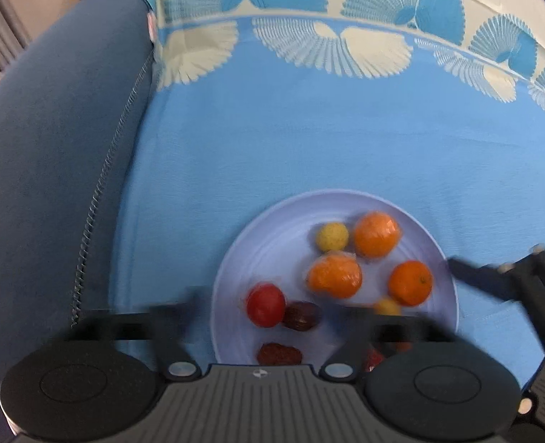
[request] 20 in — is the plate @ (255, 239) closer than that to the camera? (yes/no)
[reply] yes
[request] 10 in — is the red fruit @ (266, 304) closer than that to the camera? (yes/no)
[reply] yes
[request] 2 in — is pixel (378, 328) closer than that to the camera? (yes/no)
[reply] no
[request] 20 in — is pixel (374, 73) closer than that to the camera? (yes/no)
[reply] yes
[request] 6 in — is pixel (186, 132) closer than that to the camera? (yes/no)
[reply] no
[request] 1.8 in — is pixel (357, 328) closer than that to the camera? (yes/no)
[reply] no
